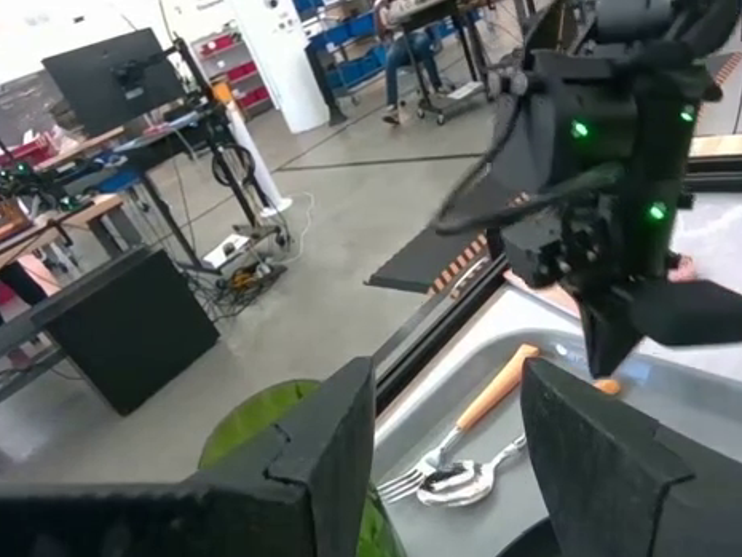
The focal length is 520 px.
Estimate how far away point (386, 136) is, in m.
4.814
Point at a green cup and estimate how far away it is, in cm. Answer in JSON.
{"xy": [232, 430], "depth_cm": 31.4}
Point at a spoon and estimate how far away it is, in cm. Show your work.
Pixel: (458, 484)
Endpoints: (468, 459), (483, 496)
Size in the image = sqrt((483 - 468)^2 + (496 - 459)^2) = 40 px
Actual size: about 3.4 cm
Depth = focal length * actual size / size in the image = 520 * 3.4 / 40 = 44.2 cm
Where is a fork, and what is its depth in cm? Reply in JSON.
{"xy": [394, 489], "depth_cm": 43.8}
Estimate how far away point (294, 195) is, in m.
4.381
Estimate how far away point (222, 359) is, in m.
2.511
